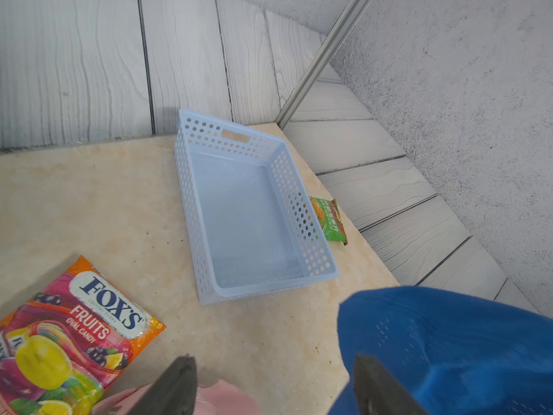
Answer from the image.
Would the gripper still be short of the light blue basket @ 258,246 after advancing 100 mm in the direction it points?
Yep
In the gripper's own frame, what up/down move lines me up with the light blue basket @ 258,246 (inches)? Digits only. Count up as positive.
-6.5
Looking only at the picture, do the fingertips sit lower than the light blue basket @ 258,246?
Yep
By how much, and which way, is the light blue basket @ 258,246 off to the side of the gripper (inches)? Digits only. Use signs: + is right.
-0.7
